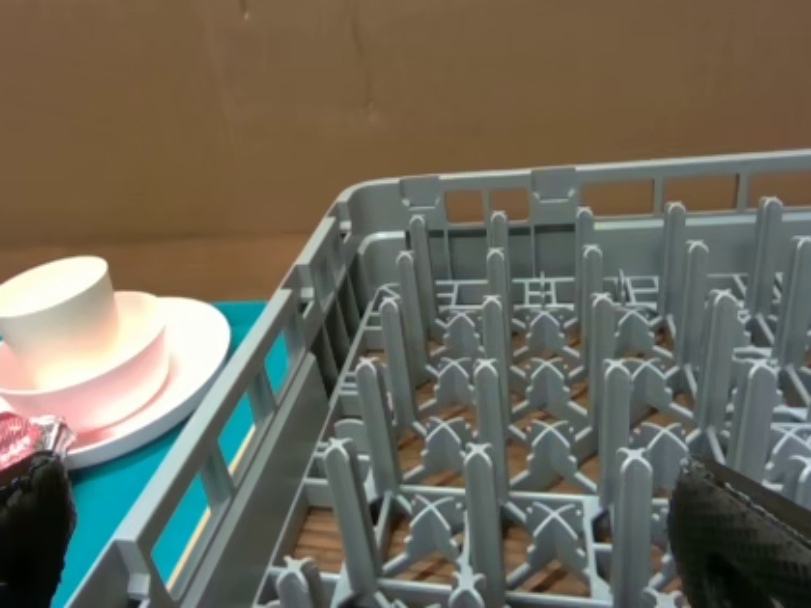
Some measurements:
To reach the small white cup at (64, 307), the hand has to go left.
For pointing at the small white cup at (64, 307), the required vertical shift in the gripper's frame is down.
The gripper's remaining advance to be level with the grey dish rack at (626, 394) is 13.6 centimetres.
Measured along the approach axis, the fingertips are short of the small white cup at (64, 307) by 25.9 centimetres.
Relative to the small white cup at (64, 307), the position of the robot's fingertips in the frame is lower.
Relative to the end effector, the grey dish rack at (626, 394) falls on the right.
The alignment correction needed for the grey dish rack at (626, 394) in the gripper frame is 10.4 centimetres right and 8.4 centimetres down.
